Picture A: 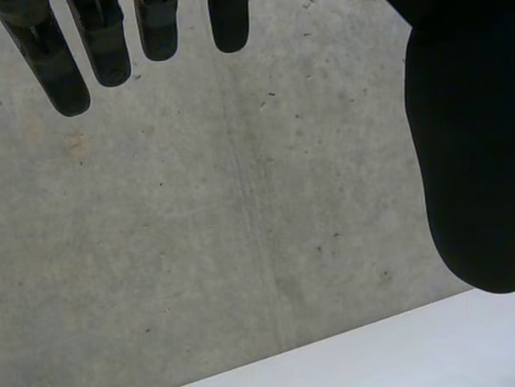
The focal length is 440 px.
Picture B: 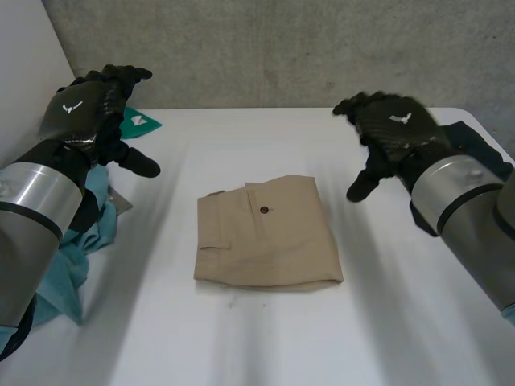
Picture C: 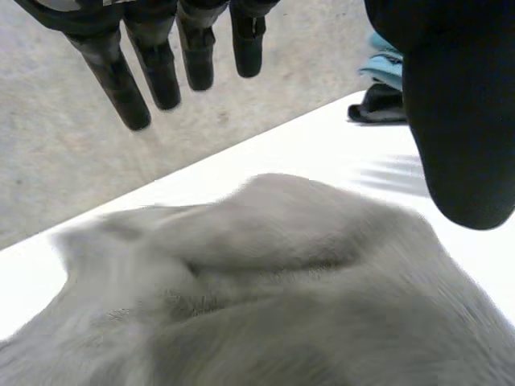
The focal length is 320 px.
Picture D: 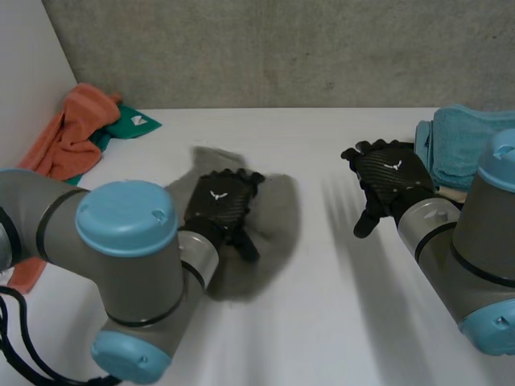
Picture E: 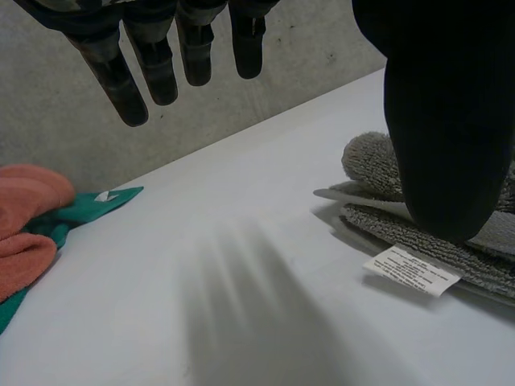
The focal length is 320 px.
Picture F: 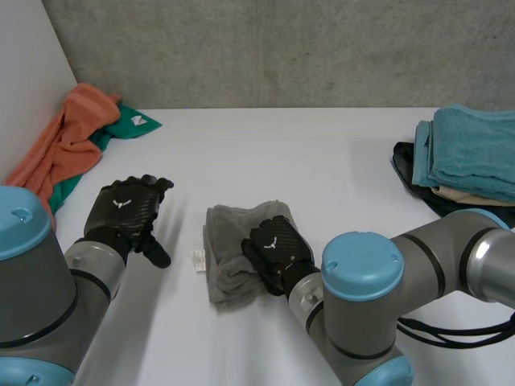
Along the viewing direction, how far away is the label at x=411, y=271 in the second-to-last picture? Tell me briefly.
Close to 194 mm.
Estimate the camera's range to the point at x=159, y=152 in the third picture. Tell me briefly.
Close to 681 mm.
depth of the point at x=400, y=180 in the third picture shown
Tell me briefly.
About 334 mm.
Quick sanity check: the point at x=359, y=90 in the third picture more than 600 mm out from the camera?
Yep.
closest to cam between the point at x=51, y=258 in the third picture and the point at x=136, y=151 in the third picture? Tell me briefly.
The point at x=51, y=258 in the third picture, I think.
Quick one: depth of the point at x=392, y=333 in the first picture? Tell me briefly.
The point at x=392, y=333 in the first picture sits about 698 mm away.
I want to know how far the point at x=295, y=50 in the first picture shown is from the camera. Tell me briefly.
It's about 760 mm away.
